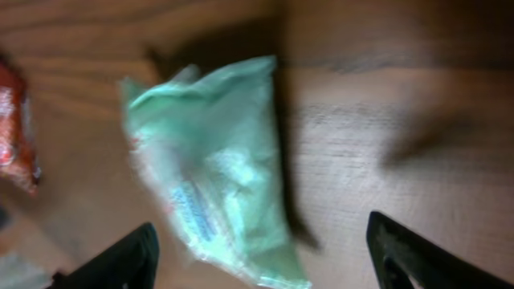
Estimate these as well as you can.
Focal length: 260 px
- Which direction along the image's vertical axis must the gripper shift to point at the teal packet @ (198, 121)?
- up
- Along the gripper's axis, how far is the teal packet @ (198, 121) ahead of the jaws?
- approx. 25 millimetres
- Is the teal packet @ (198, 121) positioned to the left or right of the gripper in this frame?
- left
